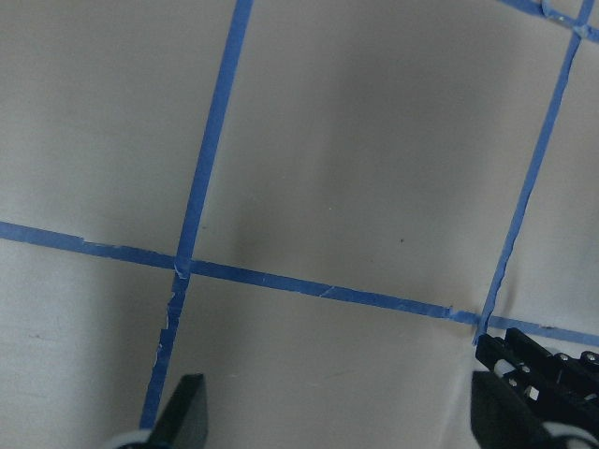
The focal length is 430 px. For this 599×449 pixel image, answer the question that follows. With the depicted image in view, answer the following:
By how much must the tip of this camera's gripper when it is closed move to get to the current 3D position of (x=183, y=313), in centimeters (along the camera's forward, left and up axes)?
(13.8, 9.4, -0.3)

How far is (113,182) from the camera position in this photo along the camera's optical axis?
0.895ft

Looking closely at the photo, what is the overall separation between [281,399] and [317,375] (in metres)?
0.033

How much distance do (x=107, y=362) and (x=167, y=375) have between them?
0.041 m

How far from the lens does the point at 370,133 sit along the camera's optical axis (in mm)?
306

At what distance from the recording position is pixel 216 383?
0.313 metres

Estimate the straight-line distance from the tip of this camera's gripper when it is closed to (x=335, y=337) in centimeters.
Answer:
17.0

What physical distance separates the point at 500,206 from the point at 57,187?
31.5cm

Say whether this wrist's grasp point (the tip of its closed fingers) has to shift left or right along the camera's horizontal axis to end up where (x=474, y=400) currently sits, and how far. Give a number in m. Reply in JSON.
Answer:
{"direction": "right", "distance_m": 0.044}

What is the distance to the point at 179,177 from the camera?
0.282m

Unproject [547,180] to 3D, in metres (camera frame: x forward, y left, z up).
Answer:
(0.348, -0.197, 0.037)

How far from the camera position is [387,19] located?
0.968 ft

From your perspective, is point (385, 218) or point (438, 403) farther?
point (438, 403)

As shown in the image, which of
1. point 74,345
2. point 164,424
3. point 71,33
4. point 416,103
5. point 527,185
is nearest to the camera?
point 164,424

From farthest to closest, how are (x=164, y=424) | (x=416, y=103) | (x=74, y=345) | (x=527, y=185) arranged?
(x=527, y=185) > (x=416, y=103) > (x=74, y=345) > (x=164, y=424)

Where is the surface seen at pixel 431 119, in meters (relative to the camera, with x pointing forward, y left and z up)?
(0.315, -0.094, 0.078)

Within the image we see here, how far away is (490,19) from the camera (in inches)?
12.30

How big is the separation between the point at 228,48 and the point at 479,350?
284 millimetres

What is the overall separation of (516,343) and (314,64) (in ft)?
0.825

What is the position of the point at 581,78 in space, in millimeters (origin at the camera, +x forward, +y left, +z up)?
(339, -219, 116)

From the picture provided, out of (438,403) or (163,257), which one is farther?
(438,403)

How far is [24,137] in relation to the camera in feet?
0.843

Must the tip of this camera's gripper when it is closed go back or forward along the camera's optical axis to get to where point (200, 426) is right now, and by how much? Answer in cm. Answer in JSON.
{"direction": "back", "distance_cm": 2.1}

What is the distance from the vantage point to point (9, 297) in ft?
0.887

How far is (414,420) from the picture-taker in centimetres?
35.9

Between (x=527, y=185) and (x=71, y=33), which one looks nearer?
(x=71, y=33)

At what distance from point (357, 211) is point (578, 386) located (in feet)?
0.595
